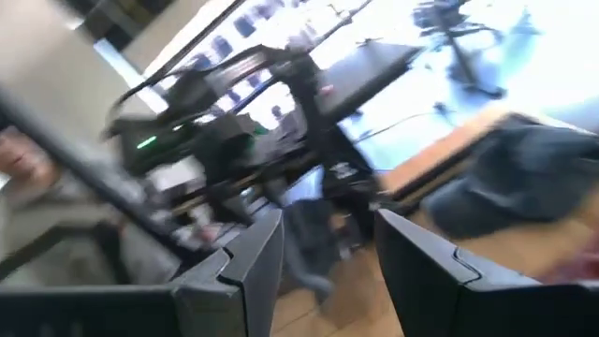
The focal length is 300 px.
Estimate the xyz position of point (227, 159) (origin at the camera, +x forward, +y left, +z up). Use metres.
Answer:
(0.375, 0.094, 0.012)

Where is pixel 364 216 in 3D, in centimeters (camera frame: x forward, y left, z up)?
(65.4, -13.1, -10.2)

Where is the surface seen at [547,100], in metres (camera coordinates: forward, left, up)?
(1.881, -1.534, 0.434)

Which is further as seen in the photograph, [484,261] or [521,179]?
[521,179]

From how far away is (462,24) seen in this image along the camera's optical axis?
9.873 ft

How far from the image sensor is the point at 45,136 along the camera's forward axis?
0.533 m

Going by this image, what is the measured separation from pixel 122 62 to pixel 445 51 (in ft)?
11.662

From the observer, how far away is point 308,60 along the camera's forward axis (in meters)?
0.594

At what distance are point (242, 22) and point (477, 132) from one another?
3312mm

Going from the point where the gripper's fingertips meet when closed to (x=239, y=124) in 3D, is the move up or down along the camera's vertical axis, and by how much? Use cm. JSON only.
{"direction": "up", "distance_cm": 7.3}

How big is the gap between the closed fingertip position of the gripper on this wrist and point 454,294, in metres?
0.053

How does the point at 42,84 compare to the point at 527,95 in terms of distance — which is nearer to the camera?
the point at 527,95

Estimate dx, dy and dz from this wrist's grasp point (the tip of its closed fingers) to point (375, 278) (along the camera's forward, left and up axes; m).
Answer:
(0.477, -0.129, -0.193)

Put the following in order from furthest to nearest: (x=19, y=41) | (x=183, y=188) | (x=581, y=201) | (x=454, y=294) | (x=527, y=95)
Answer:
(x=19, y=41) > (x=527, y=95) > (x=581, y=201) > (x=183, y=188) > (x=454, y=294)

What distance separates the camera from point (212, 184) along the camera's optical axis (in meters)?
0.351

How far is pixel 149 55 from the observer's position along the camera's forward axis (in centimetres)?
348.7

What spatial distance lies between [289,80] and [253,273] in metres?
0.557

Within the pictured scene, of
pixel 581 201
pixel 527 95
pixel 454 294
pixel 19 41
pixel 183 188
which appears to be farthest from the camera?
pixel 19 41

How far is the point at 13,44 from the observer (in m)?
2.678

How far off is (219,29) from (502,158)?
3539 millimetres

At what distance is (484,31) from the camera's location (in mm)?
2958

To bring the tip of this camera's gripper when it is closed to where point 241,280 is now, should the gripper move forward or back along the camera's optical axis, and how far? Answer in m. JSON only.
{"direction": "back", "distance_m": 0.051}

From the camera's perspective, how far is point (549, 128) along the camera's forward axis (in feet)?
1.575

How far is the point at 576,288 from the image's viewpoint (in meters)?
0.037

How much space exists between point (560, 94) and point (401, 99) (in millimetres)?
1515

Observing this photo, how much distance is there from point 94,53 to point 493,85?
12.573 feet

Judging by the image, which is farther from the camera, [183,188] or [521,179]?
[521,179]
